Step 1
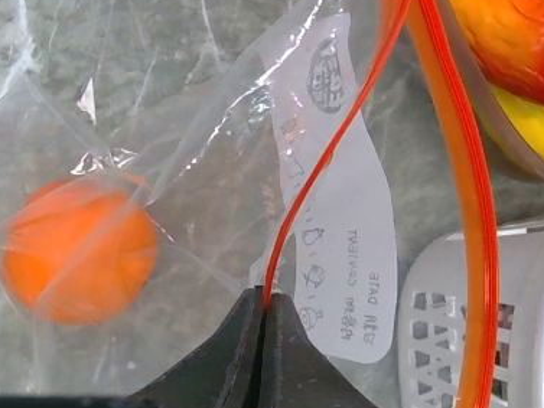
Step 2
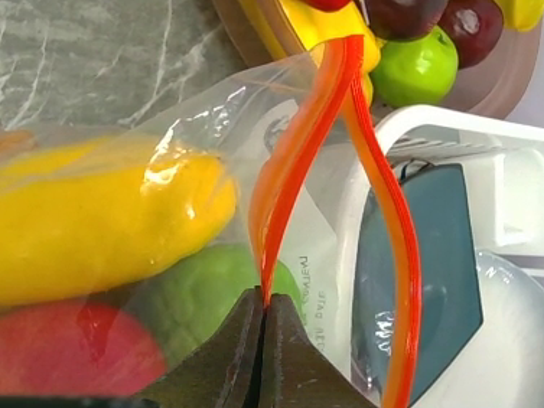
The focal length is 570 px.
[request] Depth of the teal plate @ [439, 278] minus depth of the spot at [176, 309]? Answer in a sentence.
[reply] Along the depth axis, the teal plate @ [439, 278] lies beyond the spot at [176, 309] by 27.1 cm.
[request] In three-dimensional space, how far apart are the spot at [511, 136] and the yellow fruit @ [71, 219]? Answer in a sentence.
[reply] In the real scene, the spot at [511, 136] and the yellow fruit @ [71, 219] are separated by 33.3 cm, point to point.
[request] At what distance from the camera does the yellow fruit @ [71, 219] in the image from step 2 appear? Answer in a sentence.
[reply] The camera is separated from the yellow fruit @ [71, 219] in the image from step 2 by 20.1 cm.
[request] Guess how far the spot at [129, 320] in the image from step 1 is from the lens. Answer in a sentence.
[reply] The spot at [129, 320] in the image from step 1 sits 34.7 cm from the camera.
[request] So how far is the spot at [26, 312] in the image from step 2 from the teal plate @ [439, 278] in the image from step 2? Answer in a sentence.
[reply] The direct distance between the spot at [26, 312] in the image from step 2 and the teal plate @ [439, 278] in the image from step 2 works out to 36.8 cm.
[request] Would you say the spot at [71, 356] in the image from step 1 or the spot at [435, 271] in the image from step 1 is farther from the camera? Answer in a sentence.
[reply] Of the spot at [71, 356] in the image from step 1 and the spot at [435, 271] in the image from step 1, the more distant from the viewpoint is the spot at [435, 271] in the image from step 1.
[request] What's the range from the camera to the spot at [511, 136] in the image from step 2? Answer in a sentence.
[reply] Looking through the camera, the spot at [511, 136] in the image from step 2 is about 41.5 cm away.
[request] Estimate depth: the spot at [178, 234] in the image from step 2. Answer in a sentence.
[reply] The z-distance from the camera to the spot at [178, 234] in the image from step 2 is 21.1 cm.
